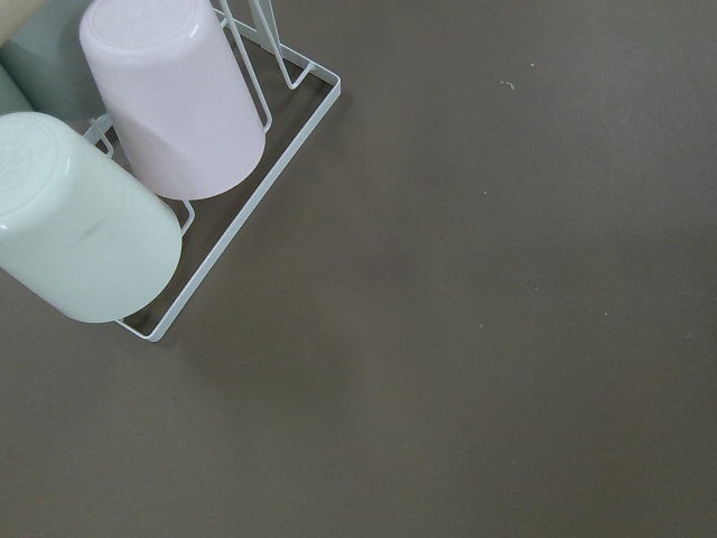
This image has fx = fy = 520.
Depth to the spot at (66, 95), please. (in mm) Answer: 273 millimetres
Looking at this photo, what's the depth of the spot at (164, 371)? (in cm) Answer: 33.0 centimetres
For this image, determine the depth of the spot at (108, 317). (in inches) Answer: 9.9 inches
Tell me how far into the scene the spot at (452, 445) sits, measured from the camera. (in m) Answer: 0.320 metres
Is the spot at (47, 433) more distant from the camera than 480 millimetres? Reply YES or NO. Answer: NO
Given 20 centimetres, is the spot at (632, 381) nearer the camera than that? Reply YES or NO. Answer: NO
